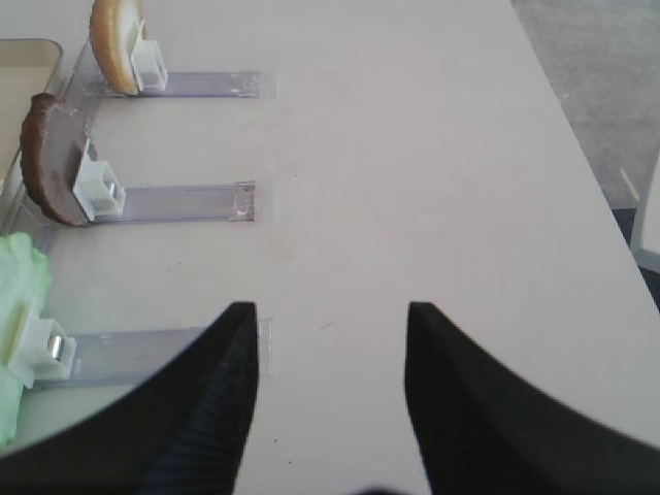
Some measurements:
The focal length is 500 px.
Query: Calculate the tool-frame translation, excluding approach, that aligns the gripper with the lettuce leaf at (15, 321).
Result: Left 7 inches; down 3 inches.
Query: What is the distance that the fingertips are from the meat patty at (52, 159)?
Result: 11 inches.
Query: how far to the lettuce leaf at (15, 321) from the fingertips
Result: 10 inches.
